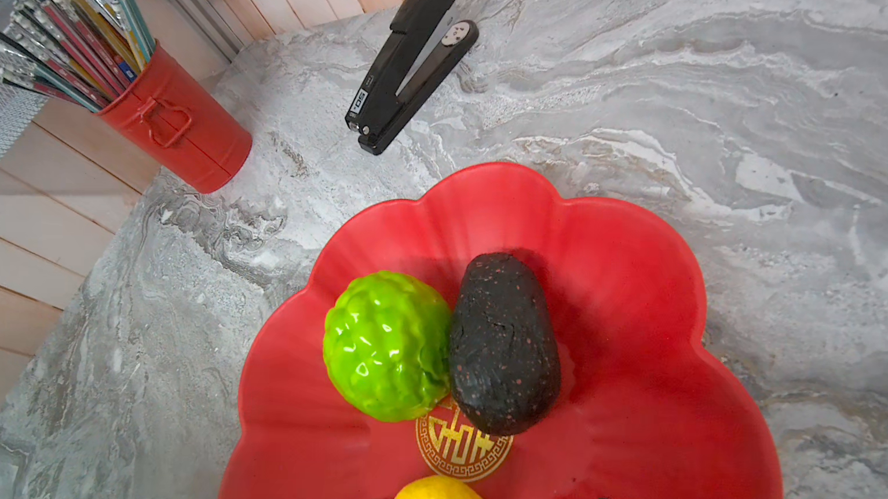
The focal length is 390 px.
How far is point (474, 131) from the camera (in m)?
0.316
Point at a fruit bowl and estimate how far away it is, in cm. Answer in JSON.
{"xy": [669, 382], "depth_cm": 16.2}
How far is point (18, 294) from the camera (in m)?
0.505
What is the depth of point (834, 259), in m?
0.181
